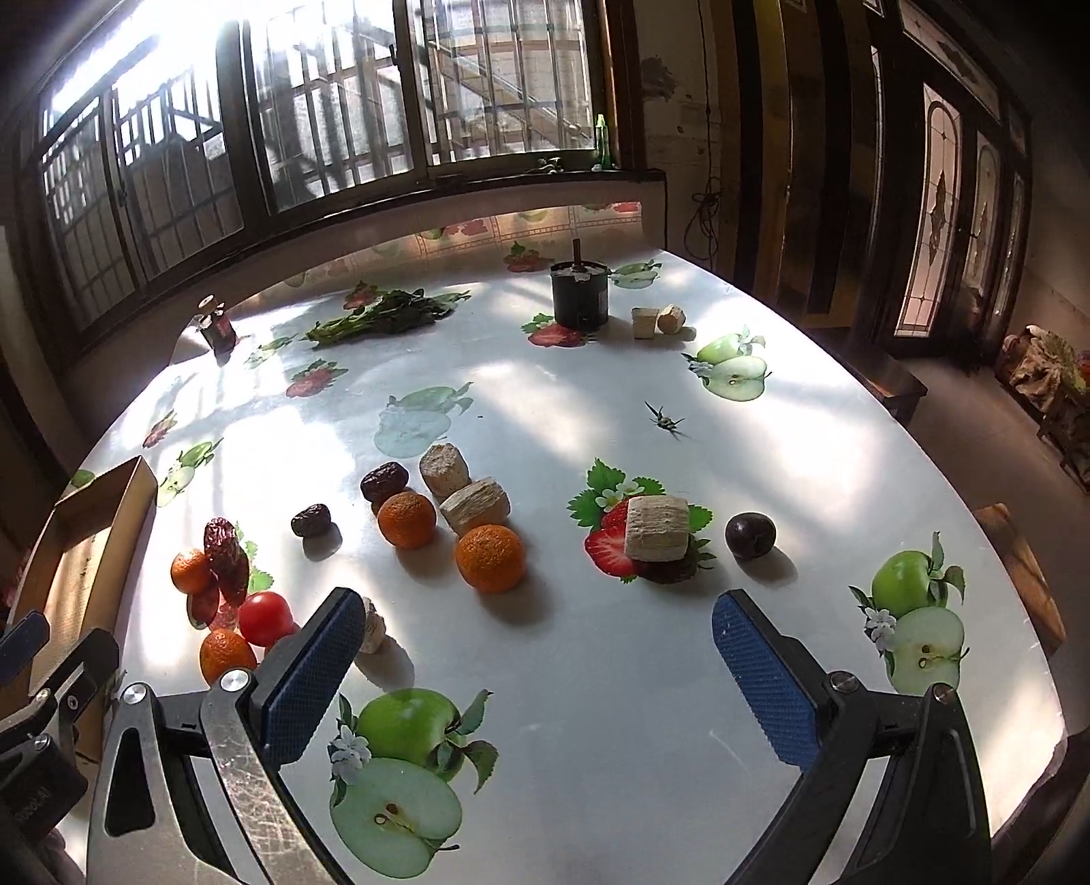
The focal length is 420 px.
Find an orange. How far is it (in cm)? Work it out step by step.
Pixel: (490, 554)
Edge pixels: (455, 559), (524, 559)
Apparent span = 524 − 455 = 69 px
Physical span ≈ 3.3 cm
Depth = focal length × physical span ÷ apparent span = 420 × 3.3 ÷ 69 = 20.1 cm
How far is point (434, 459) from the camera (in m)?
0.250
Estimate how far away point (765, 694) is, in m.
0.075
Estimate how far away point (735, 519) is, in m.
0.197
